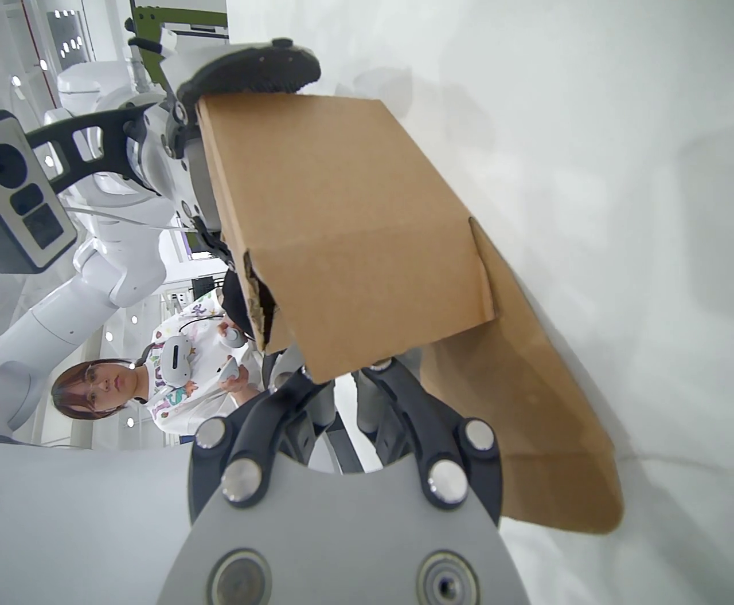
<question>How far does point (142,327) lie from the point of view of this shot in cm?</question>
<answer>approx. 450.3 cm</answer>
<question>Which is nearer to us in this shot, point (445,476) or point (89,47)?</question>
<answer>point (445,476)</answer>
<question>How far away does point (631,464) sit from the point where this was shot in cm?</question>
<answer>approx. 6.7 cm</answer>
